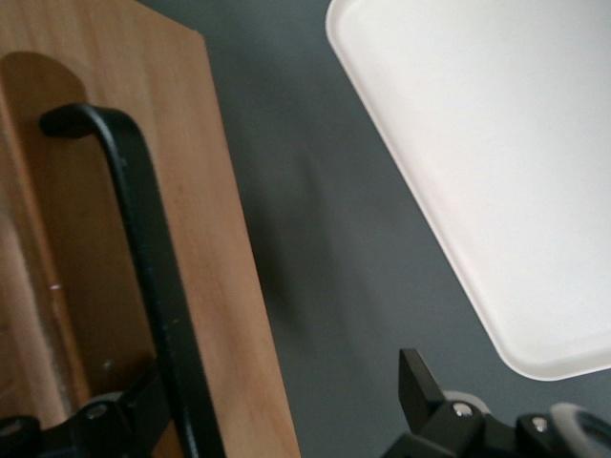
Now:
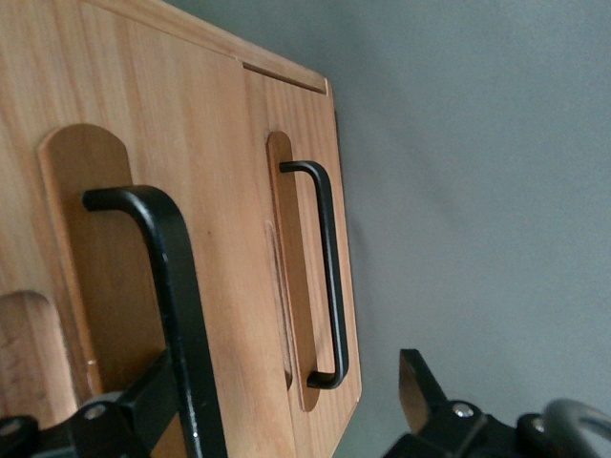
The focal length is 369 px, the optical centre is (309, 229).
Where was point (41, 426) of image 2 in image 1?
on the gripper
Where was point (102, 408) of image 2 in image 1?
on the gripper
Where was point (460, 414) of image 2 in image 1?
on the gripper
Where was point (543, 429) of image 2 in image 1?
on the gripper
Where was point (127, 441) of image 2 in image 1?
on the gripper
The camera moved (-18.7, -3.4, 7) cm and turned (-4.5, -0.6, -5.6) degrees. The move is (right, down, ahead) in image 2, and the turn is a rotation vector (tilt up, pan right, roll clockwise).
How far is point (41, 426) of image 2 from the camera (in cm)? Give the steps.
Same point in image 1: it moves with the camera, so can't triangulate
Depth by eye ≈ 10.8 cm
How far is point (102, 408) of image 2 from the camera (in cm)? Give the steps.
Same point in image 1: it moves with the camera, so can't triangulate
Depth by eye ≈ 10.1 cm
